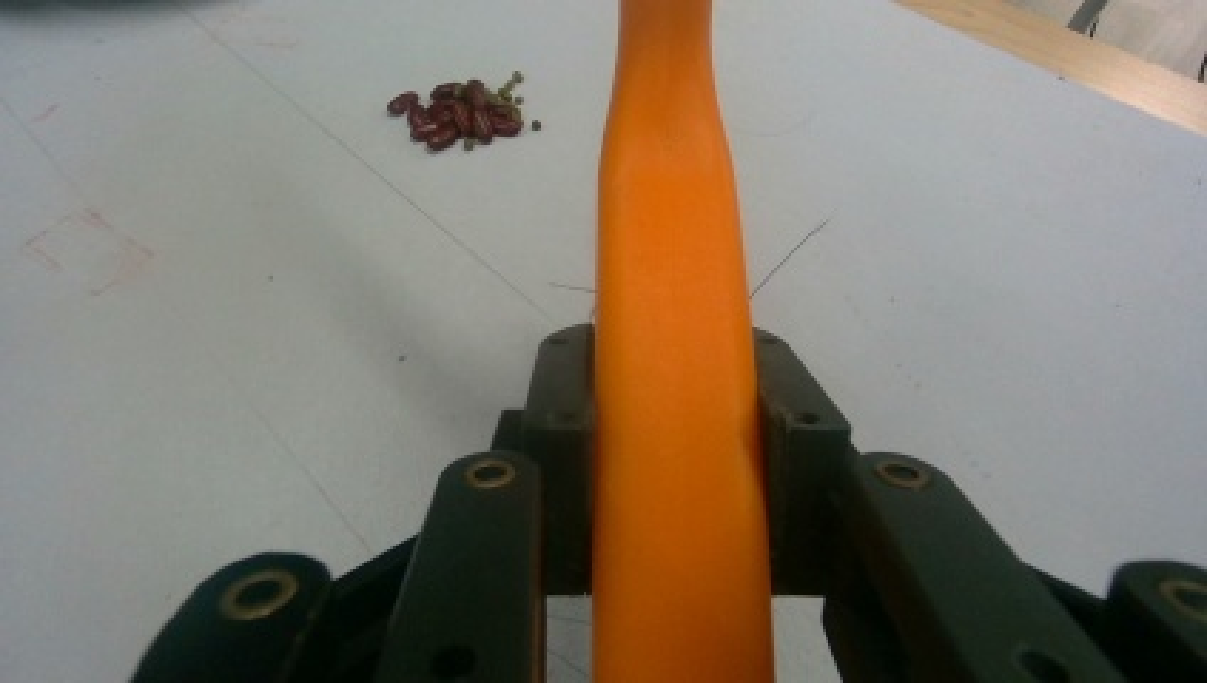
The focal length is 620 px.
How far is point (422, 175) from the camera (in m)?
0.260
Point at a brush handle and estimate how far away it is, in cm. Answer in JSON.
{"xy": [678, 428], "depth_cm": 8.2}
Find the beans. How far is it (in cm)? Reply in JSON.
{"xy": [459, 118], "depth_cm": 27.3}
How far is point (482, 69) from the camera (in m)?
0.302
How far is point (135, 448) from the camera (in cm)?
18.8
